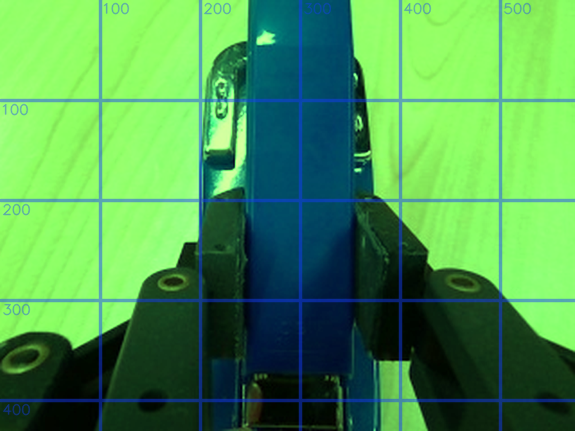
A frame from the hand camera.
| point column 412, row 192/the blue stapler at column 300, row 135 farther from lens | point column 412, row 192 |
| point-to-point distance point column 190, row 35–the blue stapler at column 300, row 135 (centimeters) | 10.2 |
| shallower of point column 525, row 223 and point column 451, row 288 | point column 451, row 288 |
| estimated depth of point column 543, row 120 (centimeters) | 15.3 |
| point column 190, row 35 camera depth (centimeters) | 15.9 |
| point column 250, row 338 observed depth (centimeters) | 8.4 |
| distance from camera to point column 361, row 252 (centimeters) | 8.3 |
